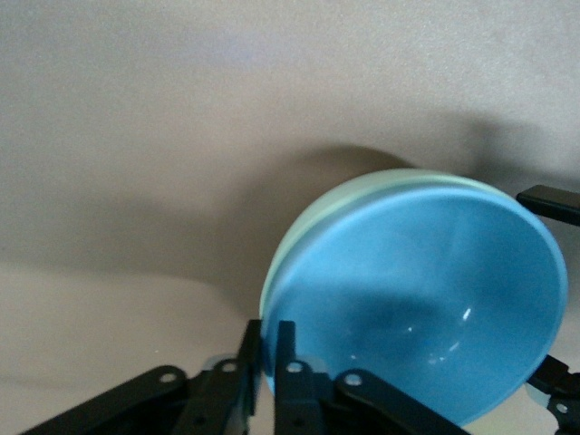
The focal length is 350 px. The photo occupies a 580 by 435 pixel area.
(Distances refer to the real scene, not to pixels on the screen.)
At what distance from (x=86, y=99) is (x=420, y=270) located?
7.36 inches

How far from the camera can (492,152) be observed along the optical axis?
18.3 centimetres

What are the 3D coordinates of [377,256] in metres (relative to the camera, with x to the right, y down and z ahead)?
(0.045, 0.019, 0.187)

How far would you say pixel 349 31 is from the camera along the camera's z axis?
15.4cm

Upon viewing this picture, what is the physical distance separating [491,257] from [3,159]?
24.3 centimetres

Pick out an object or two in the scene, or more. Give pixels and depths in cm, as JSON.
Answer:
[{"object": "blue bowl", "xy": [426, 307], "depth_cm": 19.7}]

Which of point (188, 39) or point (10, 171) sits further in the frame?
point (10, 171)

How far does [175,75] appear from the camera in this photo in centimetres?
15.8

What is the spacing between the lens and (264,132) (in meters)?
0.172

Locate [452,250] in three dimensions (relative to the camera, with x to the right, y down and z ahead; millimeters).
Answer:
(83, 15, 181)

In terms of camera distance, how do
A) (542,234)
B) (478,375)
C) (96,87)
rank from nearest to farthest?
1. (542,234)
2. (96,87)
3. (478,375)

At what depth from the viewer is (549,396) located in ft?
0.623

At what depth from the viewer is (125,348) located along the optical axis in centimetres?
23.1

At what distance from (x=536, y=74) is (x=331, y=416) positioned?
0.177 metres

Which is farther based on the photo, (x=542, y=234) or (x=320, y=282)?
(x=320, y=282)

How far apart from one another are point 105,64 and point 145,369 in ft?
0.632

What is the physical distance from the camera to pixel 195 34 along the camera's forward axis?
0.495 ft

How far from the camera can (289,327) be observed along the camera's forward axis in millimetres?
152
